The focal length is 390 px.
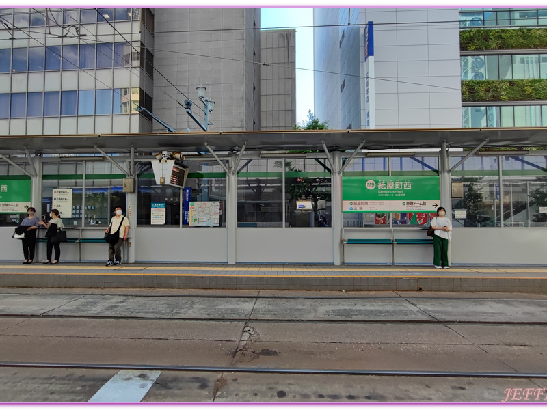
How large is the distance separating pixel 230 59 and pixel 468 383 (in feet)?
97.7

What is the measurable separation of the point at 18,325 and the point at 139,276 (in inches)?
117

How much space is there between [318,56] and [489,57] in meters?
35.1

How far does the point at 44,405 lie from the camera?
2.96 meters

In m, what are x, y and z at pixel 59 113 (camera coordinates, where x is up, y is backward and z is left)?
(6.43, -26.56, 14.94)

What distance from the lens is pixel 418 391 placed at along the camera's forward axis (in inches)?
133

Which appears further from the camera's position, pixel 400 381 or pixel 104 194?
pixel 104 194

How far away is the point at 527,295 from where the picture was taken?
25.3ft

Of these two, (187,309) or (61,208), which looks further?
(61,208)

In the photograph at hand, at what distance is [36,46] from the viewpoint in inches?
1055

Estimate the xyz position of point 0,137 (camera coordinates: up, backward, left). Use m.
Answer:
(1.61, -9.06, 6.54)

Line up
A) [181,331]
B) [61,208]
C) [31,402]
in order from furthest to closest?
[61,208] > [181,331] > [31,402]

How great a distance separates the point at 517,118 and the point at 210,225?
2694 cm

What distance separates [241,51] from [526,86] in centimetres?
2164

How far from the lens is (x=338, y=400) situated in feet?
10.5

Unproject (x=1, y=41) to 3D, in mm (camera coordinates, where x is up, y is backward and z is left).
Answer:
(11471, -26497, 19083)

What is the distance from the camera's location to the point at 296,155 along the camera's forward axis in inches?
404

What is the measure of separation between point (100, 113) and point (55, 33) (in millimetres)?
6710

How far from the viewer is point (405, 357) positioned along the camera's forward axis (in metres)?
4.19

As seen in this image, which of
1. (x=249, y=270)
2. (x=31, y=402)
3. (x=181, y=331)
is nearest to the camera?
(x=31, y=402)

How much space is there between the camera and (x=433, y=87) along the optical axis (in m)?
27.7

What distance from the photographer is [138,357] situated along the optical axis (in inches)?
163

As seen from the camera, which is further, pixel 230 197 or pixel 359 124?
pixel 359 124
